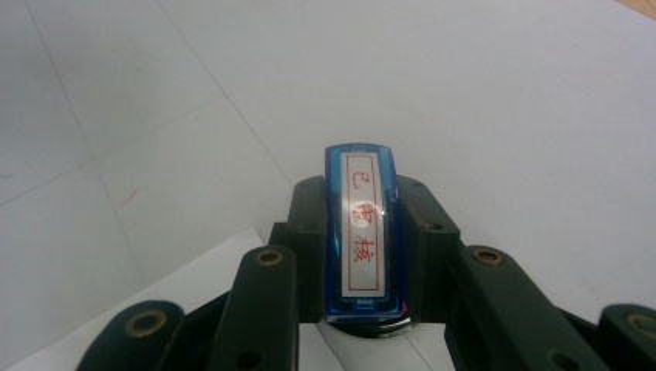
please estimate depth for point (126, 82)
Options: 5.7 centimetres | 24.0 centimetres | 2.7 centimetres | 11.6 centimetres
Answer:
24.0 centimetres
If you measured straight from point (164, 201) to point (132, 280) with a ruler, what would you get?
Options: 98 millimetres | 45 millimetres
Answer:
45 millimetres
